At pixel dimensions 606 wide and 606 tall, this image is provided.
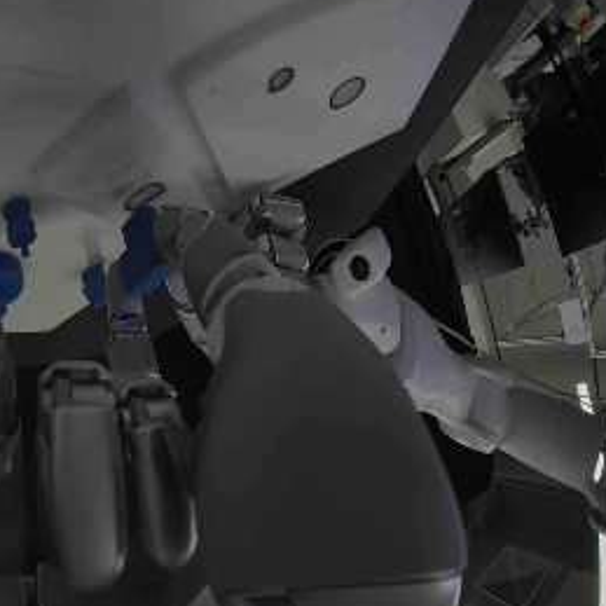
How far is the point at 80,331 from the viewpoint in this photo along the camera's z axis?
325 millimetres

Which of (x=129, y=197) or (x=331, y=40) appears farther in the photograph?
(x=129, y=197)

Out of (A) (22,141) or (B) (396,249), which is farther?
(B) (396,249)

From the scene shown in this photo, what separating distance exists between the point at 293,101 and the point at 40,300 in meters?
0.23

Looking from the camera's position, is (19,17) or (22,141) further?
(22,141)

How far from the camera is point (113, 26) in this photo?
0.235ft

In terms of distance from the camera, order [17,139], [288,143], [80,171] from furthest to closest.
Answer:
[288,143] > [80,171] > [17,139]

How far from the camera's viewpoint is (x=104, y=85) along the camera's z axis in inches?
3.42

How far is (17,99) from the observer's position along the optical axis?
6.5 cm

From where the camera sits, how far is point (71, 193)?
0.11 metres

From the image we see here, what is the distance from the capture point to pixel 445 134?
4.313ft

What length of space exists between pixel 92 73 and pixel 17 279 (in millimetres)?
118

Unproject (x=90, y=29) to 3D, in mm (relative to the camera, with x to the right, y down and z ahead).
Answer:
(-57, -69, 67)

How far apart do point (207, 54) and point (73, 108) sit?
0.05 meters

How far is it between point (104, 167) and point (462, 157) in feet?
5.51

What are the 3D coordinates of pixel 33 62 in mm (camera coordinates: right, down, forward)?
(-73, -63, 60)

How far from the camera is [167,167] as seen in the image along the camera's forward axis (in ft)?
0.47

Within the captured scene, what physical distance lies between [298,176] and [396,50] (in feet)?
0.41

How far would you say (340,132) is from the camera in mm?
214

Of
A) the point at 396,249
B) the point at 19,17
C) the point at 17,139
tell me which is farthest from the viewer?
the point at 396,249

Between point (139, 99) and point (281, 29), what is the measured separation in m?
0.06

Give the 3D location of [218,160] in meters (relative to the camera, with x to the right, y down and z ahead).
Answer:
(-0.043, -0.063, 0.163)

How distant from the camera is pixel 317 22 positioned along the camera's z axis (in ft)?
0.36
